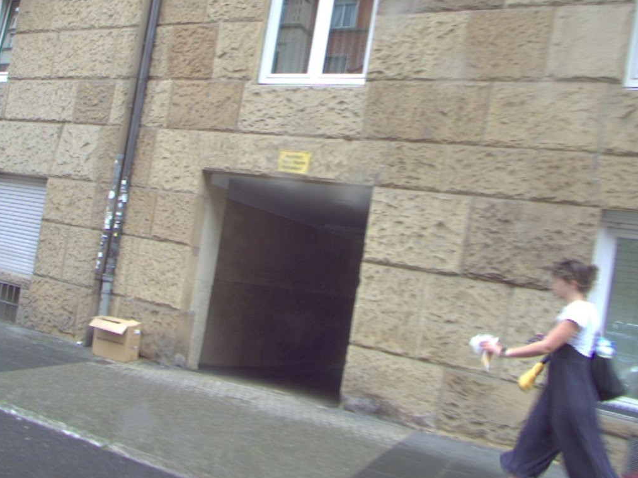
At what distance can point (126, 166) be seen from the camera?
7.81 meters

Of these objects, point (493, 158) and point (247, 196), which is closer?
point (493, 158)

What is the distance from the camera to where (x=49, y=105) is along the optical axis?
8.70m

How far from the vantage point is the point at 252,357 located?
10526 millimetres

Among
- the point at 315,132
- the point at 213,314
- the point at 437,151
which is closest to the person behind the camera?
the point at 437,151

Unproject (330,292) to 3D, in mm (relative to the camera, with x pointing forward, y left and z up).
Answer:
(13353, -237, -1087)

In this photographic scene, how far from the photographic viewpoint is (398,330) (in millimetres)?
6390

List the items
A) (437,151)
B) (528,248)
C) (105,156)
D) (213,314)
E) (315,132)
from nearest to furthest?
(528,248)
(437,151)
(315,132)
(105,156)
(213,314)

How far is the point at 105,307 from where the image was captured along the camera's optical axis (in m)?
7.73

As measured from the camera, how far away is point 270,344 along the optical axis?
437 inches

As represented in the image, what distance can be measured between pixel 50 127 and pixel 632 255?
739cm

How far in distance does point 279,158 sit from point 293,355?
583 centimetres

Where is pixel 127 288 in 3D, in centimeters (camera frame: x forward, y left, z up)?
(777, 246, -61)

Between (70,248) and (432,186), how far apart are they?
4954 millimetres

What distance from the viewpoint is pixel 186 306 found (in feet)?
24.8

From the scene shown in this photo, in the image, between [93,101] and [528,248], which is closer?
[528,248]

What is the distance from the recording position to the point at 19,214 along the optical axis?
8.89m

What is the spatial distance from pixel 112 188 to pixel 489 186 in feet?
15.2

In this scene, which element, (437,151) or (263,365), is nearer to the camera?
(437,151)

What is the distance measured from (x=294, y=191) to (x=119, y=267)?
2.51 m

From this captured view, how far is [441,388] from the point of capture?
6.17 meters

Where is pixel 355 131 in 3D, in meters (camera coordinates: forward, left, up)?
(6.76, -0.37, 1.10)

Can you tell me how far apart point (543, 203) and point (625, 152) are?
0.75m
